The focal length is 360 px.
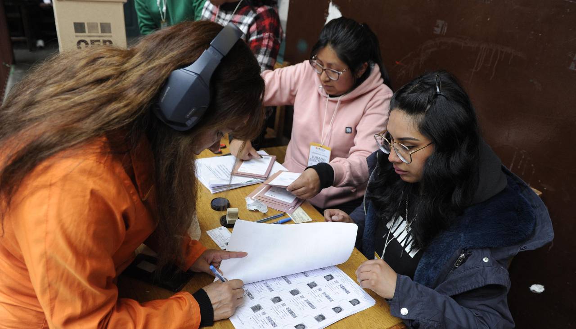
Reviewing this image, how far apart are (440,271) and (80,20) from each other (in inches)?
92.2

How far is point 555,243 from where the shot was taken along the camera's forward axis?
5.60 ft

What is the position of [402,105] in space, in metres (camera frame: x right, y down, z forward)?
(0.39, -0.20, 1.24)

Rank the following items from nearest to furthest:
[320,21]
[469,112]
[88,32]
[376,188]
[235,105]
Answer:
1. [235,105]
2. [469,112]
3. [376,188]
4. [88,32]
5. [320,21]

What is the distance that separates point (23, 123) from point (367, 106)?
156 cm

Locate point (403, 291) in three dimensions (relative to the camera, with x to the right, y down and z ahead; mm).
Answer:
(324, 355, 1011)

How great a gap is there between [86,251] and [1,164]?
0.80ft

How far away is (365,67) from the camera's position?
1.89 metres

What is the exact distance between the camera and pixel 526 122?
168 centimetres

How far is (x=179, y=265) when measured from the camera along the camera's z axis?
1.07 m

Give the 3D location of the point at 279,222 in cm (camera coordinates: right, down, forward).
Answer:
(-3, 22, 138)

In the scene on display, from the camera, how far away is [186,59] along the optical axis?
76 centimetres

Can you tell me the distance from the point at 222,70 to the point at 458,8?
1.59 meters

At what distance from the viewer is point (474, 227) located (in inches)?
43.7

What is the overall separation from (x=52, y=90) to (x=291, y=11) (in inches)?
111

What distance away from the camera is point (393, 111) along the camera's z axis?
128 centimetres

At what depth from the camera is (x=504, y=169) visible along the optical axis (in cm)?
126

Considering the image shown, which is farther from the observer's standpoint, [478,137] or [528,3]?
[528,3]

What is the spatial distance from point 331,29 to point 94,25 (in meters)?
1.49

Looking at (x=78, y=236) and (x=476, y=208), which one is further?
(x=476, y=208)

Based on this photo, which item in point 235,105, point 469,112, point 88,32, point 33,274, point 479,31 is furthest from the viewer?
point 88,32

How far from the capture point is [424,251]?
1237 millimetres

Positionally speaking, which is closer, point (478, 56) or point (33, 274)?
point (33, 274)
